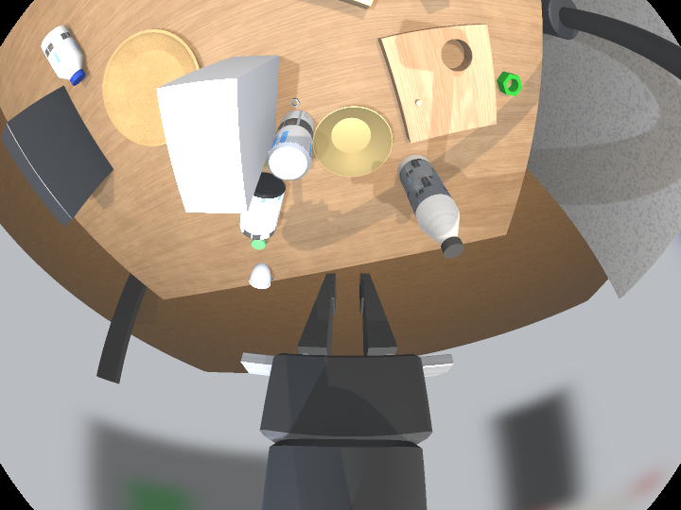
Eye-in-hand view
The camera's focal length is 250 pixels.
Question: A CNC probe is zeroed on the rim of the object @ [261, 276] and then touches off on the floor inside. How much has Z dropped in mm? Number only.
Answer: 47

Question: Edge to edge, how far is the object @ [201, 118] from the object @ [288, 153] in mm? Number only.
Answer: 8

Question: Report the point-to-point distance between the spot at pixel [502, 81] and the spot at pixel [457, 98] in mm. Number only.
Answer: 97

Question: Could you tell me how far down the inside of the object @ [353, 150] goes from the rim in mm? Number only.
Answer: 33

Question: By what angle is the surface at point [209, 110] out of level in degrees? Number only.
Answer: 0

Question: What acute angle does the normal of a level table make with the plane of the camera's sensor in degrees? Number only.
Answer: 39

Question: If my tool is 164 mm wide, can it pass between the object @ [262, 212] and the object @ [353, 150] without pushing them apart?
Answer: nope

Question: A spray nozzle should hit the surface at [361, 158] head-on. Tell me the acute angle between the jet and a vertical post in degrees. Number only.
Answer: 47

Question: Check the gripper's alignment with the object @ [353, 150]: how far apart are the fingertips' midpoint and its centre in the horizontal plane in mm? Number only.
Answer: 46

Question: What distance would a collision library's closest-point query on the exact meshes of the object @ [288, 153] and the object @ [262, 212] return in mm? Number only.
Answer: 76

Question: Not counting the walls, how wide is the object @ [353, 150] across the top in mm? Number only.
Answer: 121

